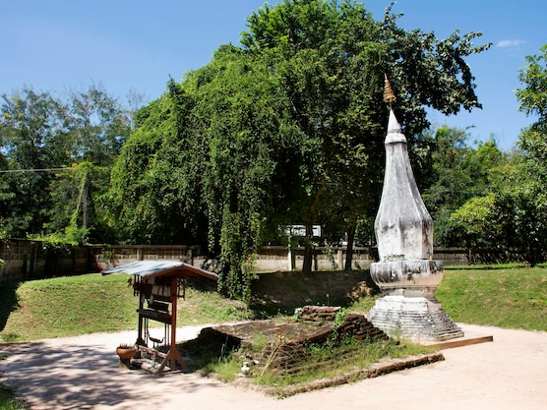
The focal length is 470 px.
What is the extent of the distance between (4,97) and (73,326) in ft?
83.4

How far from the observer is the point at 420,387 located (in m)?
7.30

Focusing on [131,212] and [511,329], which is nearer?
[511,329]

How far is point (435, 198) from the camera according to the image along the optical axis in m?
31.3

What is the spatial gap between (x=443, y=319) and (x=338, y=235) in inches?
736

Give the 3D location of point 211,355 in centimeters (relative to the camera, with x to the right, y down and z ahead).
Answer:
(-123, 296, 926)

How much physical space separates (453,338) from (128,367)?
741 cm

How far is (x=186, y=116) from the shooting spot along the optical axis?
688 inches

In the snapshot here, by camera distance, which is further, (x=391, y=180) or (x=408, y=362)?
(x=391, y=180)

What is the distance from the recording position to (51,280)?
52.5 feet

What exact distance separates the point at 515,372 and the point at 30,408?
7.89 metres

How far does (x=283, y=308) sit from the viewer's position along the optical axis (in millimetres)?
18433

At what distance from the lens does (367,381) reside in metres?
7.66

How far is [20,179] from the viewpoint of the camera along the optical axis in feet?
98.8

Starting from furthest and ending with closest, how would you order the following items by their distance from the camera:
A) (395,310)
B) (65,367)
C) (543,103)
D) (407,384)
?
(543,103) > (395,310) > (65,367) > (407,384)

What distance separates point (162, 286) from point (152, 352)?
1241 mm

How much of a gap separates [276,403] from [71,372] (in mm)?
4340

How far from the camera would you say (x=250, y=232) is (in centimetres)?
1637

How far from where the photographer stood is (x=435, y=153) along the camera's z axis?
36.6 m

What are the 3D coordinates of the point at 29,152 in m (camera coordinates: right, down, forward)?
(-16.25, -3.47, 31.66)

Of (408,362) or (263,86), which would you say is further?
(263,86)

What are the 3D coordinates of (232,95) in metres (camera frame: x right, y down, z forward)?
(-1.49, -3.98, 17.16)

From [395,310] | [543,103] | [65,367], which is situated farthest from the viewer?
[543,103]
